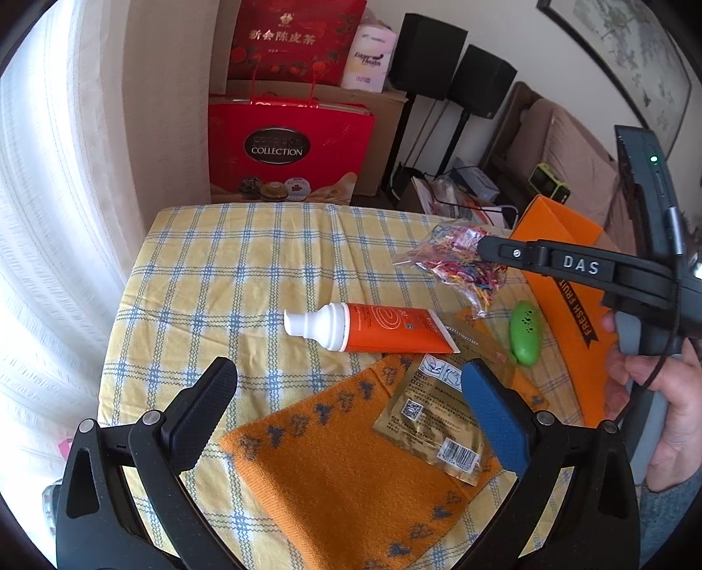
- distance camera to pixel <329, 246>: 25.3 centimeters.
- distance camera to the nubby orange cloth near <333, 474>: 12.2 centimeters.
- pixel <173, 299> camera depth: 18.2 centimeters.
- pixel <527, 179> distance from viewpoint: 73.5 centimeters.
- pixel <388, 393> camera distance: 16.7 centimeters.
